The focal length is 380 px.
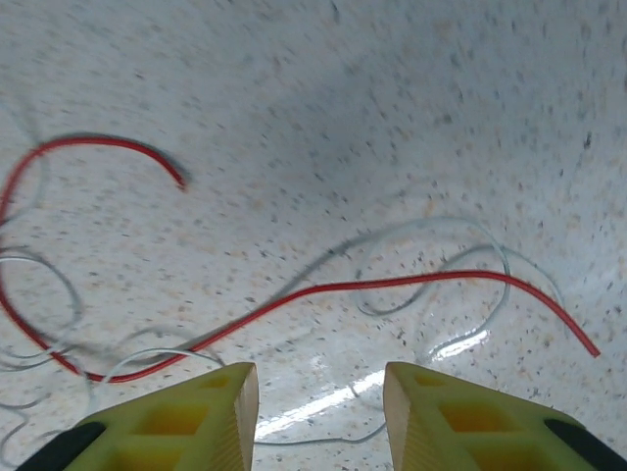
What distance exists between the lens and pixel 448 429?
0.06 m

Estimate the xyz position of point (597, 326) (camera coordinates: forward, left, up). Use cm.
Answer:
(16.6, -12.4, -3.8)

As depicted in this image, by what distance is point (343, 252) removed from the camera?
0.17 metres

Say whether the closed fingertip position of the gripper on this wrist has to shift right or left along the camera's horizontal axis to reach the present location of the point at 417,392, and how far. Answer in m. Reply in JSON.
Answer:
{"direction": "right", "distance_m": 0.018}

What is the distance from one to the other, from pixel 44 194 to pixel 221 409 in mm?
173

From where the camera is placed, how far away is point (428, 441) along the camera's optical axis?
6.0cm

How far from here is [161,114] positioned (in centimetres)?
17.5

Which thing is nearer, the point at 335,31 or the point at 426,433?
the point at 426,433

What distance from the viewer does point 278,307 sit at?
0.18 m

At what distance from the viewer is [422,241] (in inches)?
6.68

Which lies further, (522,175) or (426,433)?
(522,175)

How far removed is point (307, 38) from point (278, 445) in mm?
190

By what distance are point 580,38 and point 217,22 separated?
0.498 ft

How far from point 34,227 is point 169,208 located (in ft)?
0.23

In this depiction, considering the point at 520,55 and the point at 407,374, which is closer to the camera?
the point at 407,374

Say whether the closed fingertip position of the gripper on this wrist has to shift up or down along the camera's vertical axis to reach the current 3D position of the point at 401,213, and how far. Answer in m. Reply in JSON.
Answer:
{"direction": "up", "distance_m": 0.046}

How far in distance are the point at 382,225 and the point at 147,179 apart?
0.364ft

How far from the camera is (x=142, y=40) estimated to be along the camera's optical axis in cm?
17.2

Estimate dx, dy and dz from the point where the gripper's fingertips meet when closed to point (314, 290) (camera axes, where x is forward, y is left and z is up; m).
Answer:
(0.071, 0.001, 0.013)

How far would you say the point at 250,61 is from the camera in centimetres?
16.8

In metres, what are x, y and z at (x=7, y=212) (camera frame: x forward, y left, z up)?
(0.188, 0.152, 0.013)

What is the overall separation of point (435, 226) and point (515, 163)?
4.2 cm

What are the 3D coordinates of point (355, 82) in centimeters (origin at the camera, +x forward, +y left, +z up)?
(16.5, -1.7, 6.7)

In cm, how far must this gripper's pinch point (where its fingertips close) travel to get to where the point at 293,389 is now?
9.8

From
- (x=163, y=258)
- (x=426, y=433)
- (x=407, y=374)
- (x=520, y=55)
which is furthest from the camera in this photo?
(x=163, y=258)

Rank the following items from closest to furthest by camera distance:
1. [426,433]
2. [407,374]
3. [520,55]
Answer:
[426,433], [407,374], [520,55]

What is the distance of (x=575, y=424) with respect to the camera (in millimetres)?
62
